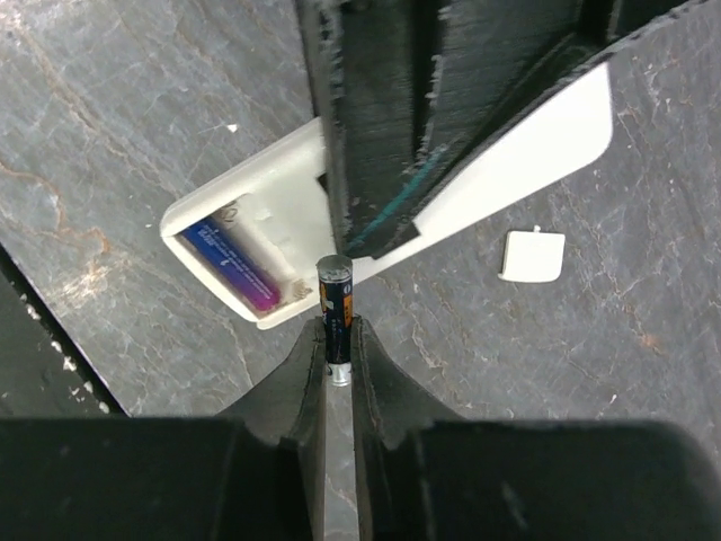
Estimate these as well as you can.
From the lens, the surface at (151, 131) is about 23.5 centimeters away.
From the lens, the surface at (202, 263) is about 14.7 centimeters away.
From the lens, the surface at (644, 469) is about 3.2 centimeters away.
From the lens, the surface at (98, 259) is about 24.3 centimeters away.
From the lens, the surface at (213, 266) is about 14.9 centimeters away.
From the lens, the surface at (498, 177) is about 14.5 centimeters away.
